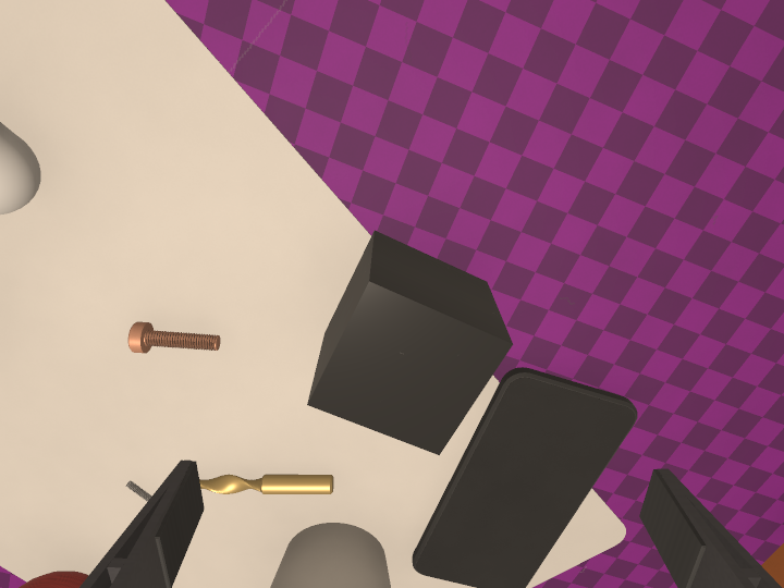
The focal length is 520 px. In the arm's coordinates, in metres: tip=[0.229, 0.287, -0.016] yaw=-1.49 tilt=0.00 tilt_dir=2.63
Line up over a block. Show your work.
Block: pixel (408, 345)
Going straight down, the gripper lands at: (412, 333)
Error right in the image ≈ -0.001 m
Error up in the image ≈ -0.005 m
Image right, in the arm's axes = (cos(yaw), sin(yaw)) = (cos(-1.49), sin(-1.49)) = (0.081, -0.997)
Image up, in the arm's axes = (-sin(yaw), cos(yaw)) = (0.997, 0.081)
Move = error right × image right + error up × image up = -0.001 × (0.081, -0.997) + (-0.005) × (0.997, 0.081) = (-0.005, 0.001) m
New position = tip + move = (0.229, 0.287) + (-0.005, 0.001) = (0.224, 0.288) m
Length of the move = √((-0.005)² + 0.001²) = 0.005 m
Lined up already (within 0.02 m)? 0.005 < 0.02, so yes
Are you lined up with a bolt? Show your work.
Bolt: pixel (150, 337)
Going straight down, the gripper lands at: (412, 333)
Error right in the image ≈ -0.125 m
Error up in the image ≈ -0.032 m
Image right, in the arm's axes = (cos(yaw), sin(yaw)) = (cos(-1.49), sin(-1.49)) = (0.081, -0.997)
Image up, in the arm's axes = (-sin(yaw), cos(yaw)) = (0.997, 0.081)
Move = error right × image right + error up × image up = -0.125 × (0.081, -0.997) + (-0.032) × (0.997, 0.081) = (-0.042, 0.122) m
New position = tip + move = (0.229, 0.287) + (-0.042, 0.122) = (0.187, 0.409) m
Length of the move = √((-0.042)² + 0.122²) = 0.129 m
Lined up (within 0.02 m)? 0.129 ≥ 0.02, so no
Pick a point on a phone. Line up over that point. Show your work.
Phone: pixel (522, 479)
Going straight down, the gripper lands at: (412, 333)
Error right in the image ≈ 0.068 m
Error up in the image ≈ -0.121 m
Image right, in the arm's axes = (cos(yaw), sin(yaw)) = (cos(-1.49), sin(-1.49)) = (0.081, -0.997)
Image up, in the arm's axes = (-sin(yaw), cos(yaw)) = (0.997, 0.081)
Move = error right × image right + error up × image up = 0.068 × (0.081, -0.997) + (-0.121) × (0.997, 0.081) = (-0.115, -0.078) m
New position = tip + move = (0.229, 0.287) + (-0.115, -0.078) = (0.114, 0.209) m
Length of the move = √((-0.115)² + (-0.078)²) = 0.139 m
Lined up already (within 0.02 m)? 0.139 ≥ 0.02, so no
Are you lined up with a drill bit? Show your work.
Drill bit: pixel (272, 485)
Going straight down, the gripper lands at: (412, 333)
Error right in the image ≈ -0.073 m
Error up in the image ≈ -0.128 m
Image right, in the arm's axes = (cos(yaw), sin(yaw)) = (cos(-1.49), sin(-1.49)) = (0.081, -0.997)
Image up, in the arm's axes = (-sin(yaw), cos(yaw)) = (0.997, 0.081)
Move = error right × image right + error up × image up = -0.073 × (0.081, -0.997) + (-0.128) × (0.997, 0.081) = (-0.134, 0.062) m
New position = tip + move = (0.229, 0.287) + (-0.134, 0.062) = (0.095, 0.349) m
Length of the move = √((-0.134)² + 0.062²) = 0.148 m
Lined up (within 0.02 m)? 0.148 ≥ 0.02, so no
